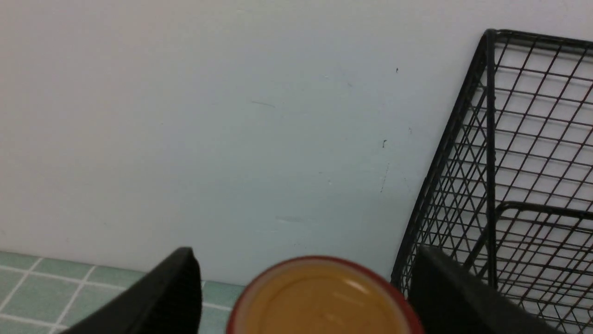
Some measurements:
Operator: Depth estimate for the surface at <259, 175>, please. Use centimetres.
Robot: ~30.7 centimetres
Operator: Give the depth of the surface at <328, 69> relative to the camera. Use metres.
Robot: ~0.251 metres
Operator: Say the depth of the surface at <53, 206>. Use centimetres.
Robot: ~35.9 centimetres
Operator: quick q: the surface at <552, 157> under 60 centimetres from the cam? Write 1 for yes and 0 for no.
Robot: 1
